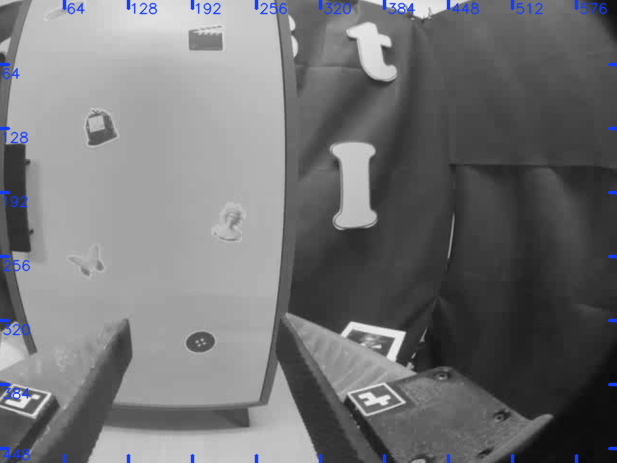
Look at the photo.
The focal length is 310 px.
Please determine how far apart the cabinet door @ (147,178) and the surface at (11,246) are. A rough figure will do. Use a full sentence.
The distance of the cabinet door @ (147,178) from the surface at (11,246) is about 201 mm.
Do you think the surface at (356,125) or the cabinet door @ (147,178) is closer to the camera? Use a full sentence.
In this photo, of the surface at (356,125) and the cabinet door @ (147,178), the one closer to the camera is the cabinet door @ (147,178).
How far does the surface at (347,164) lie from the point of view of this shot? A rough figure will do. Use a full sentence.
In camera coordinates, the surface at (347,164) has a depth of 983 mm.
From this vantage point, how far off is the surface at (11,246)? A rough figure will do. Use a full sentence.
Judging by eye, the surface at (11,246) is 238 mm from the camera.
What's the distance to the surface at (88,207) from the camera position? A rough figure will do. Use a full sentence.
Seen from the camera, the surface at (88,207) lies at a depth of 275 mm.
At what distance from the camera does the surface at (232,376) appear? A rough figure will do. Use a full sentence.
The scene depth at the surface at (232,376) is 390 mm.
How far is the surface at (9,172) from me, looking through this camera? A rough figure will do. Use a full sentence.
The picture puts the surface at (9,172) at a depth of 221 mm.
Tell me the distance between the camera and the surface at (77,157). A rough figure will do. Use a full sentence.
The camera sees the surface at (77,157) at a depth of 259 mm.
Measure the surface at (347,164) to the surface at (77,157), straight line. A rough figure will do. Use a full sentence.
Going straight from the surface at (347,164) to the surface at (77,157) covers 831 mm.
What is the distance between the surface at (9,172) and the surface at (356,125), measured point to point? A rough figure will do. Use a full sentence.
A straight line from the surface at (9,172) to the surface at (356,125) would be 961 mm long.
